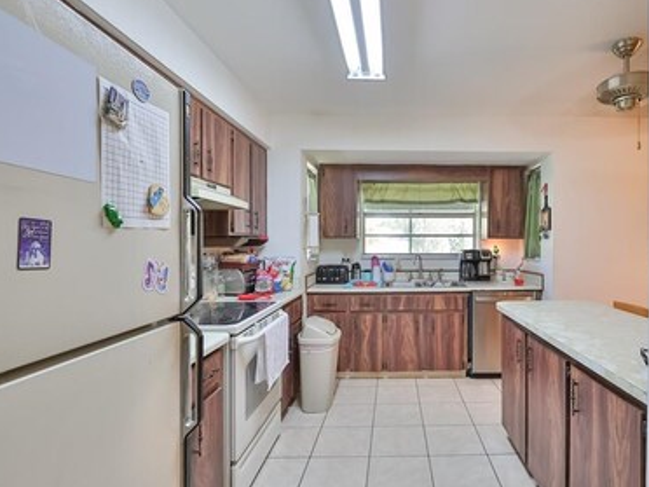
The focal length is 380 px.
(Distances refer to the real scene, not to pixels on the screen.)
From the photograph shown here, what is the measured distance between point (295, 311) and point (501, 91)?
2.41m

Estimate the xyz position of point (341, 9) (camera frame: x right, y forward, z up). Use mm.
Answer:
(115, 1830, 1100)

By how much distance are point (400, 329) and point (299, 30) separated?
2.60 meters

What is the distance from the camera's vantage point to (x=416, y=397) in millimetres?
3117

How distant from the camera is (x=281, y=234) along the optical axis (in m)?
3.65

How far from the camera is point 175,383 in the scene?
1.09m

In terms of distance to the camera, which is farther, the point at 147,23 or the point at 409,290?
the point at 409,290

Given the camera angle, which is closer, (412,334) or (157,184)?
(157,184)

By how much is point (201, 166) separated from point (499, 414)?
106 inches

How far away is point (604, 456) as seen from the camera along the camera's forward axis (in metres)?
1.10

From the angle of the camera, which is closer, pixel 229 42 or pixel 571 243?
pixel 229 42

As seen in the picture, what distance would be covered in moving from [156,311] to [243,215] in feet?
7.08

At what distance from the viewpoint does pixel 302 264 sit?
3664 mm

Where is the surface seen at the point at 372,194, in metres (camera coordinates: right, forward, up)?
(0.63, 4.33, 0.56)

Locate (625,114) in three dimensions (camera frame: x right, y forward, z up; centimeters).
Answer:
(285, 304, 122)

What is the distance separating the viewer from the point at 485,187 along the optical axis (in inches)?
155

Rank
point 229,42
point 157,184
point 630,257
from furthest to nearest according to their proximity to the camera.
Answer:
1. point 630,257
2. point 229,42
3. point 157,184

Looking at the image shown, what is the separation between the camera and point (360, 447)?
2.41m

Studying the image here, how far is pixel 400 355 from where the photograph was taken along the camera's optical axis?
11.8 feet

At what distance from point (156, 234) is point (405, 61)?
2042 mm

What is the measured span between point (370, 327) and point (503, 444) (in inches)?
64.8

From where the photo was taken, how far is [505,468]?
6.47 ft

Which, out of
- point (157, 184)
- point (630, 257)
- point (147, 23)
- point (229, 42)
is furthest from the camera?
point (630, 257)
